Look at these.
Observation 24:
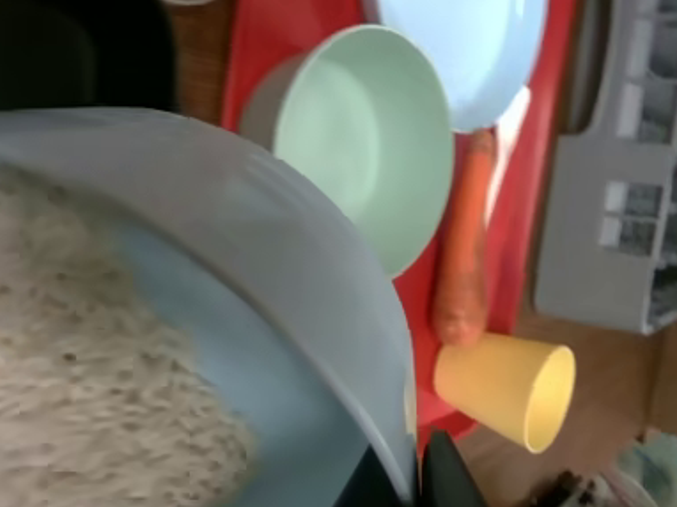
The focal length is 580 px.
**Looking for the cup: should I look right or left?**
right

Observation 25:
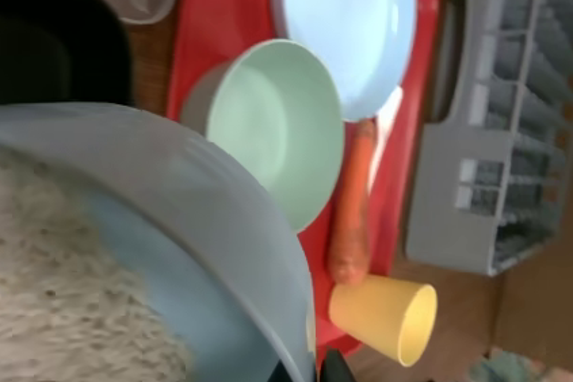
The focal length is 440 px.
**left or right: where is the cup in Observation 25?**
right

